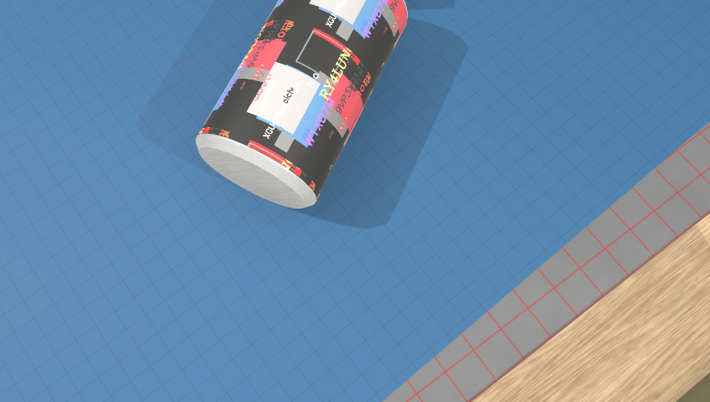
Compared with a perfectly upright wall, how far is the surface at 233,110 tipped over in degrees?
66
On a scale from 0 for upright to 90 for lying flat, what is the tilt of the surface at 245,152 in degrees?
46
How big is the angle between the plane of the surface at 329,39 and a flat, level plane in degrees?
19
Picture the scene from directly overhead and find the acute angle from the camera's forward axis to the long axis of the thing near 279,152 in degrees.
27
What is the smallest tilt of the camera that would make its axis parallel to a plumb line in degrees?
18
